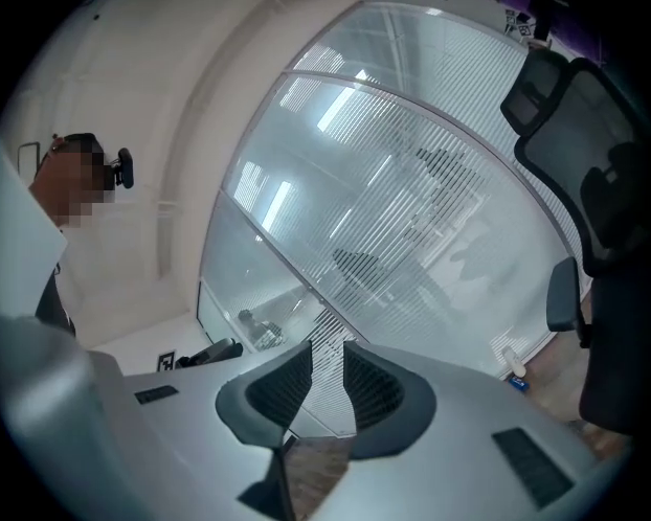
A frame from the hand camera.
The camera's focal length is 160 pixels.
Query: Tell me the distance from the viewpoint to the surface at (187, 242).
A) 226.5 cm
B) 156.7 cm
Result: B
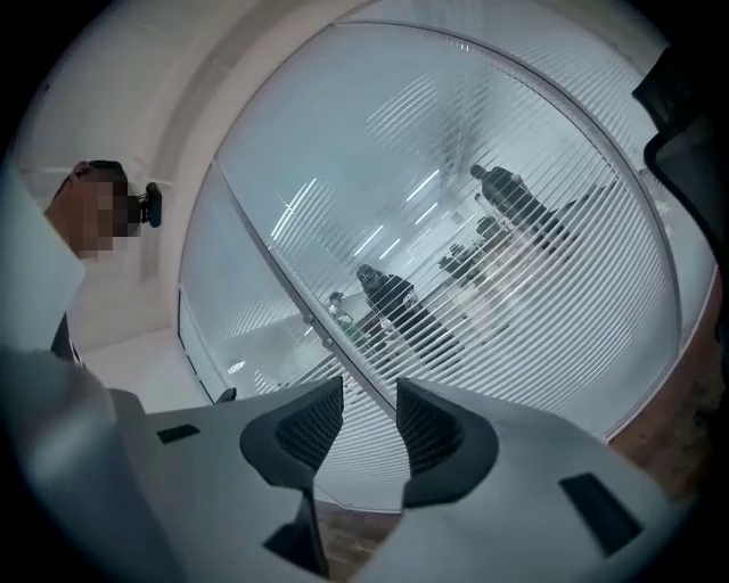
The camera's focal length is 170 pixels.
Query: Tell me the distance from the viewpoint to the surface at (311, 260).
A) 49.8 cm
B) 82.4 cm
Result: A
